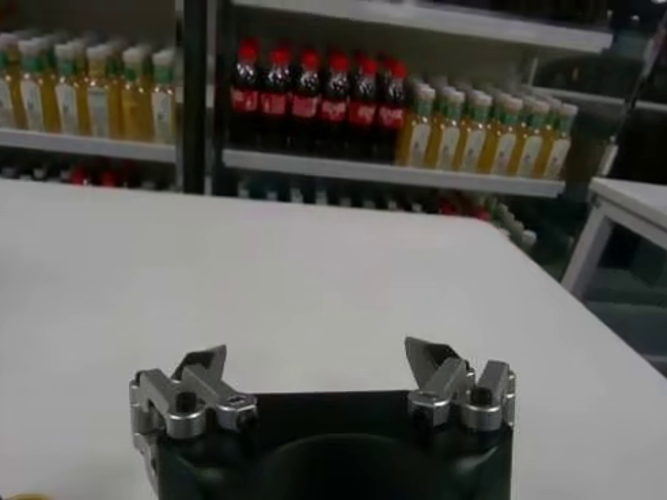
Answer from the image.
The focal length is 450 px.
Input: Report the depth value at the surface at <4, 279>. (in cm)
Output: ~38.3 centimetres
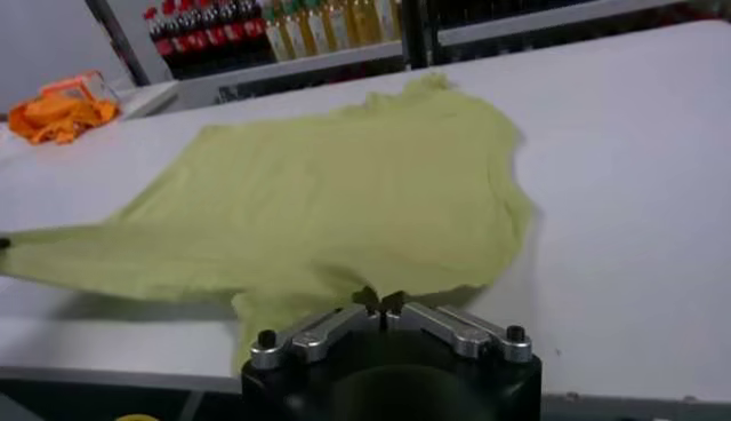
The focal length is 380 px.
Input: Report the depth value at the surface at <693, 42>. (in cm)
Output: ~53.3 centimetres
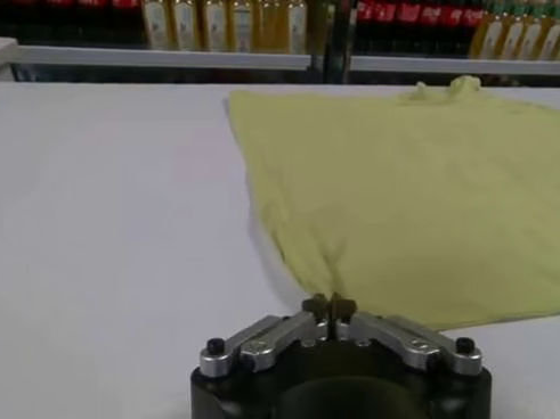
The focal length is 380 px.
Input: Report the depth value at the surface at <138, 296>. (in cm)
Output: ~23.6 centimetres
